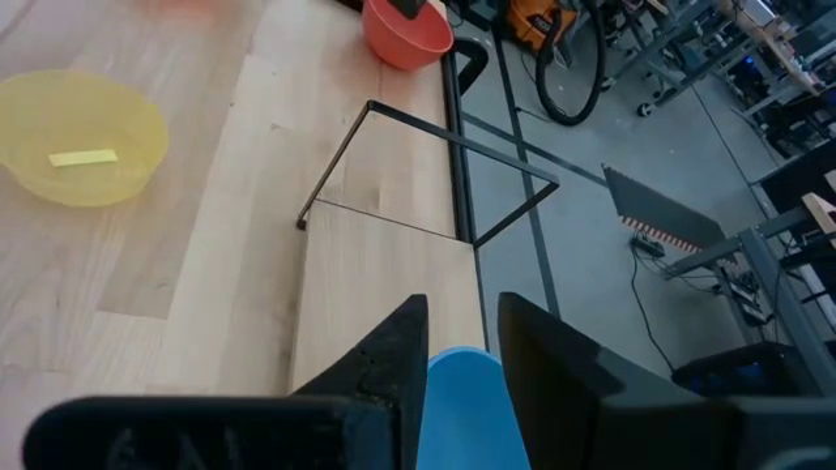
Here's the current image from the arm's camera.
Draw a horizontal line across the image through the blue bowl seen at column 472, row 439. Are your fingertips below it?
No.

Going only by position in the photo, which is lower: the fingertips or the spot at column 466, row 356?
In the photo, the spot at column 466, row 356 appears lower than the fingertips.

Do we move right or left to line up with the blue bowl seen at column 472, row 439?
Right, no doubt.

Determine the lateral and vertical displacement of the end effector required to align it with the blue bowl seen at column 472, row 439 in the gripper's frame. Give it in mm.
Move the gripper 28 millimetres right and 192 millimetres down.

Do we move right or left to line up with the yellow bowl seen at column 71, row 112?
Left, no doubt.

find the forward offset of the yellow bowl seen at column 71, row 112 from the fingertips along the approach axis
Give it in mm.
Looks like 286 millimetres.

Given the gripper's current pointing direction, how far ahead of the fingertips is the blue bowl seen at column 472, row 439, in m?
The blue bowl seen at column 472, row 439 is 0.142 metres ahead.

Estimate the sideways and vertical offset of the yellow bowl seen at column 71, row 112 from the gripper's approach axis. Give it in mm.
It's 318 millimetres left and 30 millimetres up.

